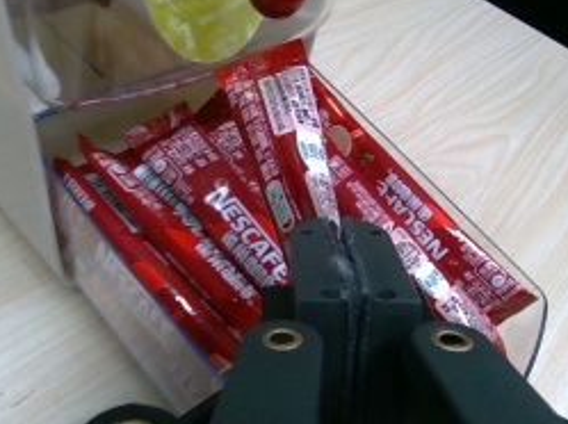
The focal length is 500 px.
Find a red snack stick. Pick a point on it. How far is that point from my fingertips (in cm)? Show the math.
Where the fingertips would meet: pixel (334, 258), depth ≈ 11.4 cm
Red snack stick: pixel (190, 249), depth ≈ 15.3 cm
Forward = object depth - fingertip depth = 15.3 - 11.4 = 3.9 cm
Right of the fingertips ≈ -4.1 cm
Down from the fingertips ≈ 0.0 cm
Straight-line distance = sqrt(forward^2 + right^2 + down^2) = sqrt(3.9^2 + (-4.1)^2 + 0.0^2) = 5.7 cm
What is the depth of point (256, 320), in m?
0.147
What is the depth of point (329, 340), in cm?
8.0
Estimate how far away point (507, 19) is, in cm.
51.5
